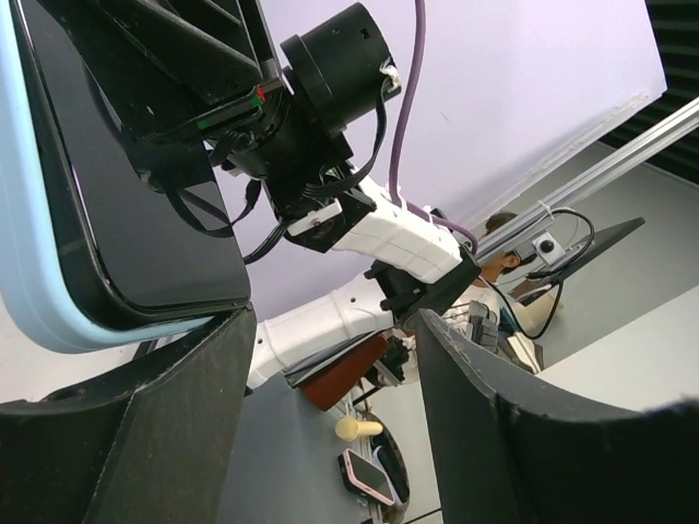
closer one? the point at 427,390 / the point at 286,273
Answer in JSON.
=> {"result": "point at 427,390"}
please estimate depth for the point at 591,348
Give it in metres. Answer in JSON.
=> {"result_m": 2.482}
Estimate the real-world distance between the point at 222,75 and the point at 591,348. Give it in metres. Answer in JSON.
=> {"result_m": 2.813}
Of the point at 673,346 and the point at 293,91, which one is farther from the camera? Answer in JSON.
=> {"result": "point at 673,346"}
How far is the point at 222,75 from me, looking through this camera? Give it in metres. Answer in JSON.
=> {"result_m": 0.142}
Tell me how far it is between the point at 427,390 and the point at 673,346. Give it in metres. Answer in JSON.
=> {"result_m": 2.707}
